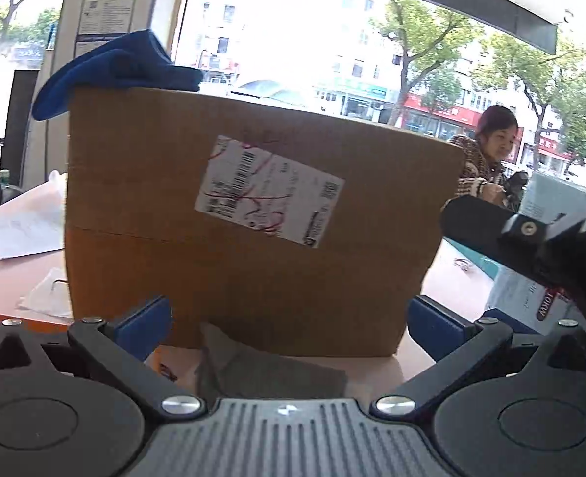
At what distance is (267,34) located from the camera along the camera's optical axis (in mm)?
3161

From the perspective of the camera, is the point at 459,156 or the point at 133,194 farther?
the point at 459,156

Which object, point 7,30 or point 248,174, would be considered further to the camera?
point 7,30

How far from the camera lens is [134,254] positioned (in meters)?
0.36

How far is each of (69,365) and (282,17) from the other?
12.153ft

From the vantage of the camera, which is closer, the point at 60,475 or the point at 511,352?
the point at 60,475

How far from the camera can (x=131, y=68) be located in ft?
0.97

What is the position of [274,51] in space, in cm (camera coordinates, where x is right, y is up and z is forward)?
(-18.1, 180.9, 325.0)

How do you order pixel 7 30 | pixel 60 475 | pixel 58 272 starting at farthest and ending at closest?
pixel 7 30 > pixel 58 272 > pixel 60 475

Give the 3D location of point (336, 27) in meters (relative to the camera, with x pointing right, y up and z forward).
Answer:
(0.442, 2.061, 3.177)

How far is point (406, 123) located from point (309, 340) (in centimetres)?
364.8

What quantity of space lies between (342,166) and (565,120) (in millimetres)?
4510

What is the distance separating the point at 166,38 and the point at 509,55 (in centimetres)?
362.4

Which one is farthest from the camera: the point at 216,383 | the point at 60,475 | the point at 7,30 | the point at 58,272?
the point at 7,30

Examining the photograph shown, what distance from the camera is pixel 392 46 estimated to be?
3.28m

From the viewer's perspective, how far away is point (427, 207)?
388 mm

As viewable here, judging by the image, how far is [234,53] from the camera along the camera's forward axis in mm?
3217

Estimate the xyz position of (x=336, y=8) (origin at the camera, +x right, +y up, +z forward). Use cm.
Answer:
(44.3, 224.7, 308.3)

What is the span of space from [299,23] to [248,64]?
2.127ft

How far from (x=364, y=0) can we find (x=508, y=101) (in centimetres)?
195.1

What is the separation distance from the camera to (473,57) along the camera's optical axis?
326.5cm

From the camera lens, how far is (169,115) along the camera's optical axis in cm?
31.5

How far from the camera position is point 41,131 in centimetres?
164.9
